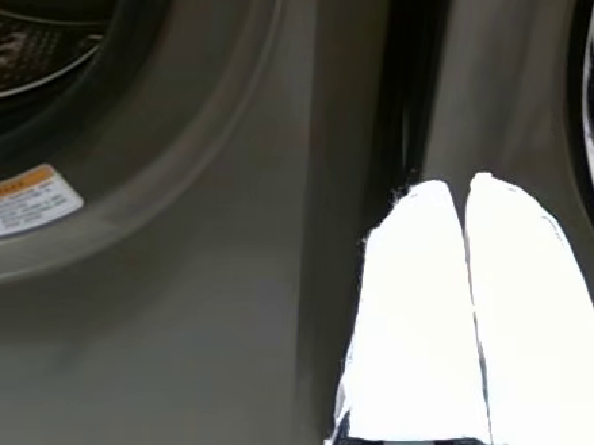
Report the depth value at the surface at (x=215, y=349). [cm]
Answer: 67.4 cm.
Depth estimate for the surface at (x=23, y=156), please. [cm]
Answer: 59.6 cm.
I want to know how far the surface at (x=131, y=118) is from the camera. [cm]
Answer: 57.2 cm.
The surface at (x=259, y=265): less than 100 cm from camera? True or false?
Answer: True.
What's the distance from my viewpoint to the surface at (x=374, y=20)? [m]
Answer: 0.510 m.
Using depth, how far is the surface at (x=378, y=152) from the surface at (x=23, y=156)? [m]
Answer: 0.234 m.
